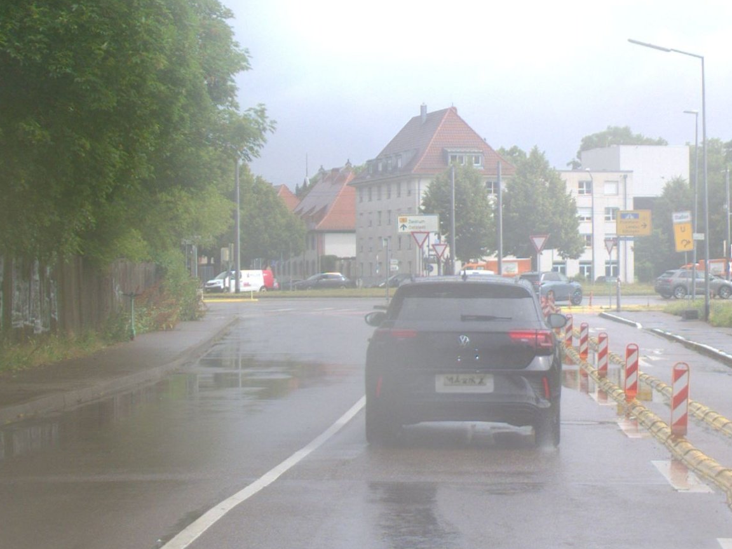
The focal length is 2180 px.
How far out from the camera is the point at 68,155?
29.8 metres

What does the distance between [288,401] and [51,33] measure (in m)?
10.3

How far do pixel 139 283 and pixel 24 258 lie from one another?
20806 millimetres

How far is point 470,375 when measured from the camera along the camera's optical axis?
1856 centimetres

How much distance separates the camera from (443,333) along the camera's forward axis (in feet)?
61.4

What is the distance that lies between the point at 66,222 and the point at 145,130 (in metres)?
3.79

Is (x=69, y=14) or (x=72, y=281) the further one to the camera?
(x=72, y=281)

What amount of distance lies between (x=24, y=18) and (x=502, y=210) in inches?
433

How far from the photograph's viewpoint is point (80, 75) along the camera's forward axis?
27734 millimetres

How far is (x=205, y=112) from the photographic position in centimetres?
3450

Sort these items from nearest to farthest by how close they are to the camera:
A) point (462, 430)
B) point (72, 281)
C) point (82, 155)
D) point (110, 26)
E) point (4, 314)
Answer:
point (462, 430) → point (110, 26) → point (82, 155) → point (4, 314) → point (72, 281)

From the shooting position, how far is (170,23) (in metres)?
29.3

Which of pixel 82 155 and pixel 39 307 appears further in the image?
pixel 39 307

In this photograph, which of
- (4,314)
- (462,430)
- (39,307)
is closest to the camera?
(462,430)

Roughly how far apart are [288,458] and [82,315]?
84.7ft

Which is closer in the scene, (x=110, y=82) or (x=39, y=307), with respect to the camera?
(x=110, y=82)

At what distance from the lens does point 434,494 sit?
733 inches

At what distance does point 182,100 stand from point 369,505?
13085 mm

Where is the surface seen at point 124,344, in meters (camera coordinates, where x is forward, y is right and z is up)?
(48.64, -5.37, -1.55)

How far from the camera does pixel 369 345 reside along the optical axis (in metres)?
18.7

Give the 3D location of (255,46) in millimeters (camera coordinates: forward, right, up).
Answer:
(42899, -2183, 4453)

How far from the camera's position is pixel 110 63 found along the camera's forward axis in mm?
29185

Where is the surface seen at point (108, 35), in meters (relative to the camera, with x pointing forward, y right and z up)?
(27.96, -3.29, 3.04)
